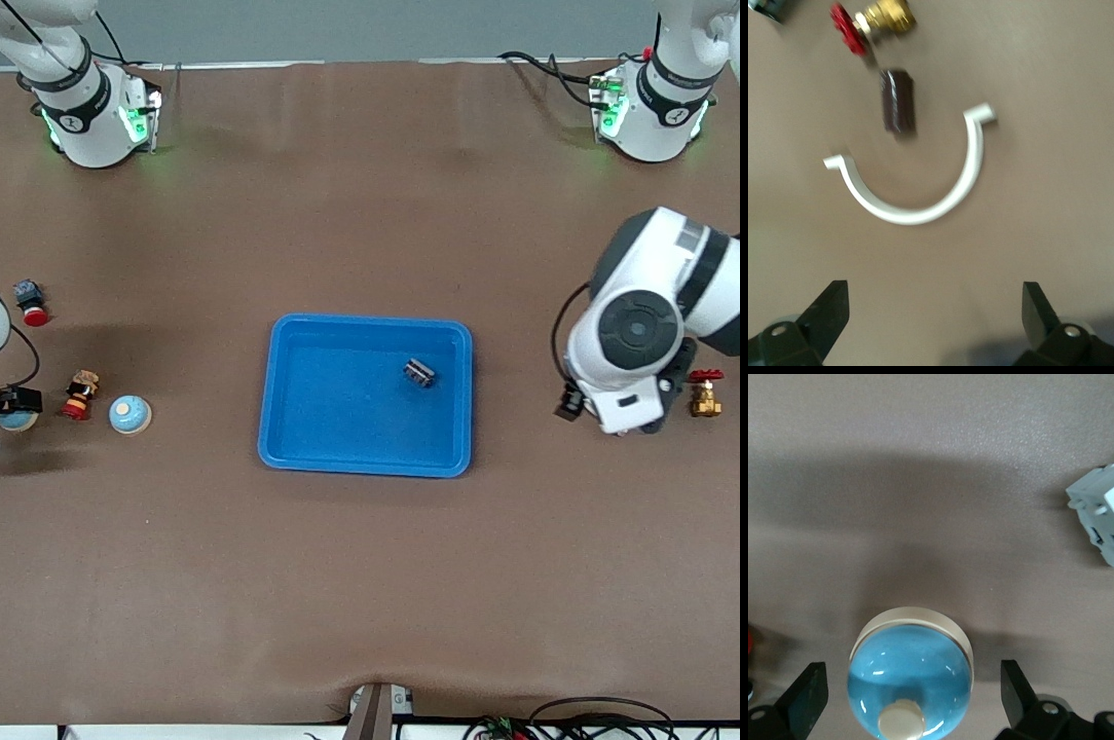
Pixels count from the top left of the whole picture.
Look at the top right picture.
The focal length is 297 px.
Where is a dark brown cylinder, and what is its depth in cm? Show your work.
Pixel: (897, 100)
Edges: (882, 104), (913, 101)
Span in the image = sqrt((913 - 882)^2 + (104 - 101)^2) = 31 px
Real span: about 3.4 cm
Distance = focal length * real span / span in the image = 297 * 3.4 / 31 = 32.6 cm
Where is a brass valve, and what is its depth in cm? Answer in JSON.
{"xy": [879, 18], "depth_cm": 29.6}
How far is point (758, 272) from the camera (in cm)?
42.2
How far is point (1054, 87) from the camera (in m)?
0.277
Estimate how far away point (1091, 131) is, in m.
0.272
